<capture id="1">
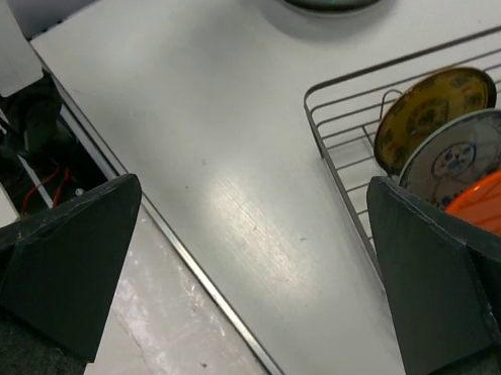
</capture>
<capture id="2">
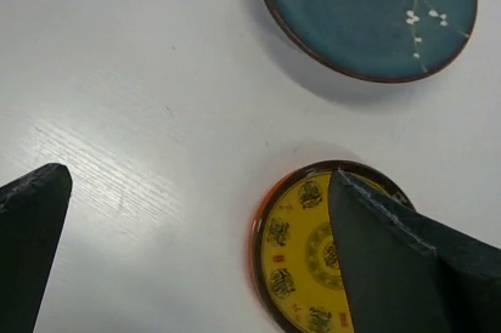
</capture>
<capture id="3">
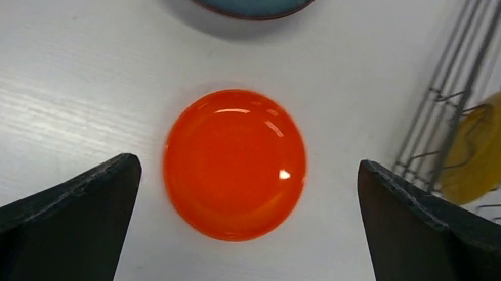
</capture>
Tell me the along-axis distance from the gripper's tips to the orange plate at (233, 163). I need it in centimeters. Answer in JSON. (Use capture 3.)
{"result_cm": 14.4}

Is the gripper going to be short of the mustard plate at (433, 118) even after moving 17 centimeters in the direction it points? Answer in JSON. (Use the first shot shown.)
{"result": true}

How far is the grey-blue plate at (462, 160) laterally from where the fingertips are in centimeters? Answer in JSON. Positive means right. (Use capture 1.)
{"right_cm": 21.5}

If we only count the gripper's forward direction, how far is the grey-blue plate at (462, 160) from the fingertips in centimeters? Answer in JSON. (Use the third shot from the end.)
{"result_cm": 17.3}

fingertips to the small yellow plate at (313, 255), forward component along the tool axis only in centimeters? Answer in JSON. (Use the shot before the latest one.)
{"result_cm": 8.5}

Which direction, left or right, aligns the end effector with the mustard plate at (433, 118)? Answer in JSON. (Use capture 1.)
{"result": "right"}

